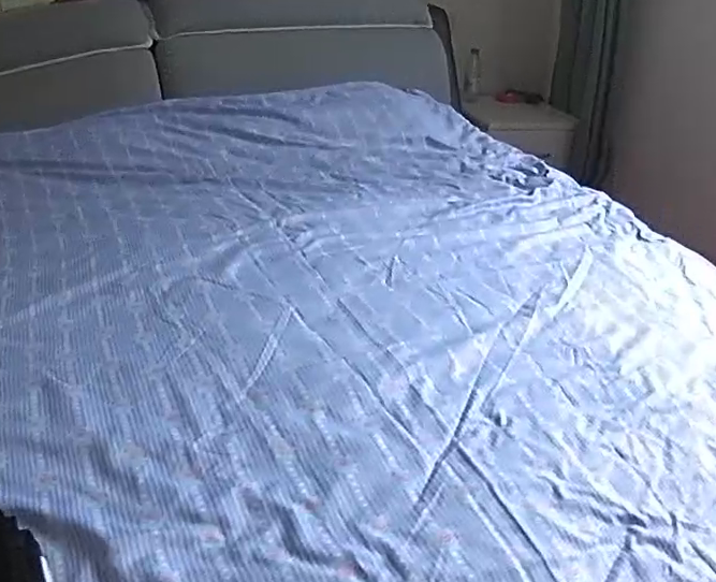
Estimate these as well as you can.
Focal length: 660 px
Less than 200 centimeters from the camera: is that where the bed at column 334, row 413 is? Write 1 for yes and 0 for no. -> 1
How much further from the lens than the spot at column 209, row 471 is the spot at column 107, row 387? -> Approximately 11.4 centimeters.
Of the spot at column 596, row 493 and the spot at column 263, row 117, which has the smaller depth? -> The spot at column 596, row 493.
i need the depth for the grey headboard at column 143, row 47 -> Approximately 176.4 centimeters.
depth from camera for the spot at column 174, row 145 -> Approximately 148.0 centimeters.
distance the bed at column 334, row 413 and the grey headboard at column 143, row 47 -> Approximately 145.7 centimeters.
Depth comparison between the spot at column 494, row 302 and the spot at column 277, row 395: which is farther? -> The spot at column 494, row 302.
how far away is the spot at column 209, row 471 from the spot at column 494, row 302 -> Approximately 52.2 centimeters.
